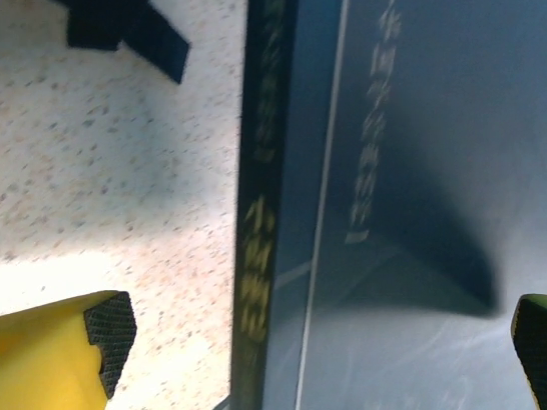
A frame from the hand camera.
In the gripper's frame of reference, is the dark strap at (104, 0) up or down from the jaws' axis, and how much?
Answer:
up by 6.2 centimeters
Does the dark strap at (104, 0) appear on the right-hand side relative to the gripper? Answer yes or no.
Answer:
no
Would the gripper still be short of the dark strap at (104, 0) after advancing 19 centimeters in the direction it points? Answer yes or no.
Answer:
no
